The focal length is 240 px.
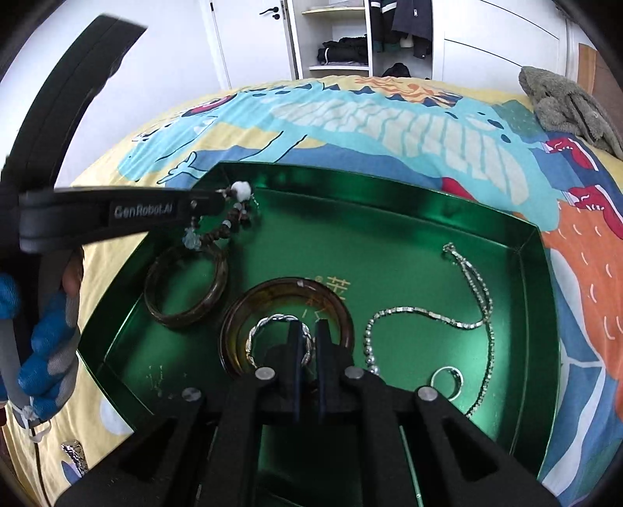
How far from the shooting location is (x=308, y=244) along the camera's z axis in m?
0.176

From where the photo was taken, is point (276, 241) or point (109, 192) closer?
point (109, 192)

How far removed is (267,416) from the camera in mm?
66

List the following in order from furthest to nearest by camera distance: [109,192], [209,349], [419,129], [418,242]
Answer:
[419,129] > [418,242] > [209,349] > [109,192]

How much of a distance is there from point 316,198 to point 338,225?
0.038 meters

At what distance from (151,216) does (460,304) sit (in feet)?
0.652

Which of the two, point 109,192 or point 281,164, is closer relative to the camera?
point 109,192

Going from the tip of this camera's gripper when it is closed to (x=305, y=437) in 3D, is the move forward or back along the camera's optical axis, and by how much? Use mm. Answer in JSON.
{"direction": "back", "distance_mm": 30}

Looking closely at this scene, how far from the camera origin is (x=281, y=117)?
35.4 centimetres

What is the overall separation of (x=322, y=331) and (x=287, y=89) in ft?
2.063

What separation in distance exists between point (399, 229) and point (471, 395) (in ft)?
0.424

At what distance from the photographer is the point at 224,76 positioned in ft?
5.469

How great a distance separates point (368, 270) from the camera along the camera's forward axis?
0.156 meters

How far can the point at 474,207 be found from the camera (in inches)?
5.68

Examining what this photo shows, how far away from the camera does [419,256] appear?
157 millimetres

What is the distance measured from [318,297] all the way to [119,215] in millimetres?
123

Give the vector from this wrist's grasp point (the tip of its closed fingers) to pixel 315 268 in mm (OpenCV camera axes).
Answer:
(4, -32, 34)

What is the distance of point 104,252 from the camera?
0.210m

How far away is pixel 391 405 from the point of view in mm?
61

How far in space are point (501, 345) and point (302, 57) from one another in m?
1.465

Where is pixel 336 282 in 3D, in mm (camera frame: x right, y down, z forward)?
(18, 13, 154)

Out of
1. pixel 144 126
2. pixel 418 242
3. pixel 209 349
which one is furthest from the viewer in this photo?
pixel 144 126

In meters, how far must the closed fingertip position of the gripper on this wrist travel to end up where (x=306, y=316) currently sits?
0.013

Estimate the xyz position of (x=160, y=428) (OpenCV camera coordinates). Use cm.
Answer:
(-4.4, 4.9, 4.8)

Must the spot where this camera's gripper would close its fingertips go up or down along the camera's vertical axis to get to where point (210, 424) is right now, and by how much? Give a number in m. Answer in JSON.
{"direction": "down", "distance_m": 0.018}

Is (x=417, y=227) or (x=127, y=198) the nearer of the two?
(x=127, y=198)

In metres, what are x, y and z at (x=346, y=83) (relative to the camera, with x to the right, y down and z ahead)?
(0.106, -0.492, 0.516)
